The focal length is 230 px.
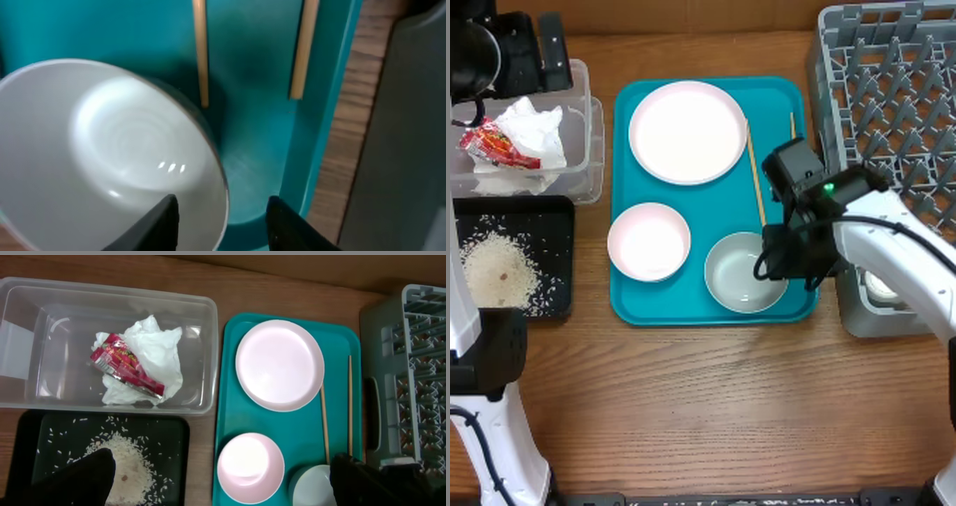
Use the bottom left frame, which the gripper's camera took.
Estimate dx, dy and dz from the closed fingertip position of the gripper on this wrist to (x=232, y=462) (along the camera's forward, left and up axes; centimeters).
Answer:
(32.8, -1.7, -11.8)

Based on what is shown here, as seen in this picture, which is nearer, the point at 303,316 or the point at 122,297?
the point at 122,297

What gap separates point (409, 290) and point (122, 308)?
0.540m

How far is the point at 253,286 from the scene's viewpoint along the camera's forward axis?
0.492 meters

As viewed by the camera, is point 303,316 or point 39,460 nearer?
point 39,460

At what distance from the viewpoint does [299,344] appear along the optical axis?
484 millimetres

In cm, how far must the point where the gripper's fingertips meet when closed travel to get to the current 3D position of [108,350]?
34.8

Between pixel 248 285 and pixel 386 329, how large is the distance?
0.296 metres

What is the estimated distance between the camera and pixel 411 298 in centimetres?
45.0

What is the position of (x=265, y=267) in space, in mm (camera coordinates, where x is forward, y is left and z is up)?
(481, -90, 243)

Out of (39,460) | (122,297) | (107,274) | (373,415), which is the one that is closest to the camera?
(122,297)

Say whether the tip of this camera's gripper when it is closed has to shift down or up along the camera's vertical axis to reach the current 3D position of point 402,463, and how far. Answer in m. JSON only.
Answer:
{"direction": "down", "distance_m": 0.085}

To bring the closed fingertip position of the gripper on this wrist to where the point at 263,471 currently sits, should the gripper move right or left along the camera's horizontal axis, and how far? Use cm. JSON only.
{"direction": "right", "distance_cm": 7.6}

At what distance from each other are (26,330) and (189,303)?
26.9 centimetres

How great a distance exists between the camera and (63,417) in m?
0.398

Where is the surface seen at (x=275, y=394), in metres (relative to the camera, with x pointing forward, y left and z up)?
(0.464, -0.106, -0.026)

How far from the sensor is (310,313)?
506mm

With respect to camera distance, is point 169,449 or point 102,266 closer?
point 169,449

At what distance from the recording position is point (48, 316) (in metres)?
0.404

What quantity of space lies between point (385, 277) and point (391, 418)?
0.990 feet

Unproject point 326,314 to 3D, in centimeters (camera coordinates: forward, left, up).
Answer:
(51.2, -23.2, 15.3)

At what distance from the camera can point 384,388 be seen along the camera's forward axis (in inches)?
17.82

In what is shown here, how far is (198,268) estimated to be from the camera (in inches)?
18.83

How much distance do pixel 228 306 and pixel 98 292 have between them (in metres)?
0.243

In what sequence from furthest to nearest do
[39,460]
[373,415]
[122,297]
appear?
[373,415] → [39,460] → [122,297]

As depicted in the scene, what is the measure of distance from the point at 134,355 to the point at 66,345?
138 millimetres

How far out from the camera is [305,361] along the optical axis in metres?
0.483
